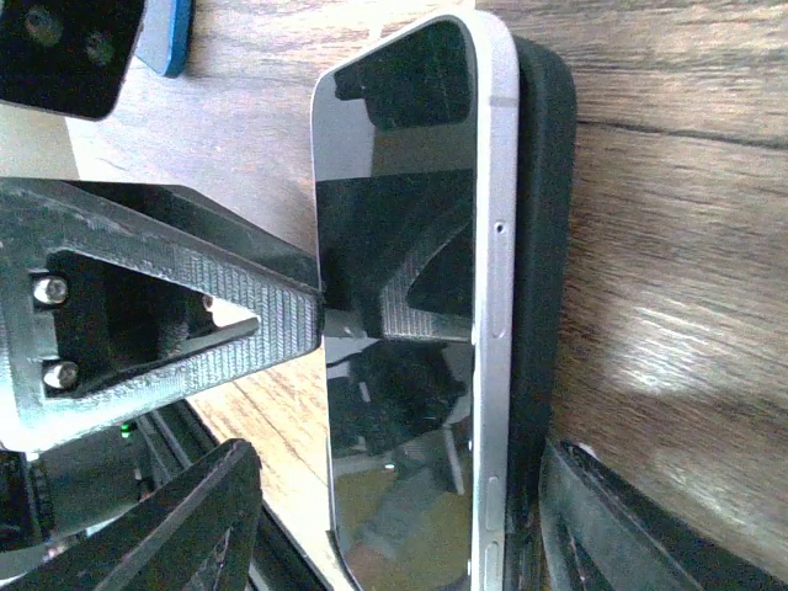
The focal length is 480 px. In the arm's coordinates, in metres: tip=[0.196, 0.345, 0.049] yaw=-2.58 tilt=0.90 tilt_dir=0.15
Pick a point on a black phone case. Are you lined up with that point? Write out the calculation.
Black phone case: at (548, 105)
Where the gripper would land if lowered vertically: (430, 456)
Offset right in the image ≈ 0.025 m
Offset up in the image ≈ 0.066 m
Image right, in the arm's axes = (cos(yaw), sin(yaw)) = (cos(-2.58), sin(-2.58)) = (-0.846, -0.533)
Image up, in the arm's axes = (-sin(yaw), cos(yaw)) = (0.533, -0.846)
Move = offset right × image right + offset up × image up = 0.025 × (-0.846, -0.533) + 0.066 × (0.533, -0.846) = (0.014, -0.069) m
Target = tip + move = (0.196, 0.345) + (0.014, -0.069) = (0.210, 0.276) m
Distance to move = √(0.014² + (-0.069)²) = 0.070 m
Lined up (within 0.02 m)? 0.070 ≥ 0.02, so no
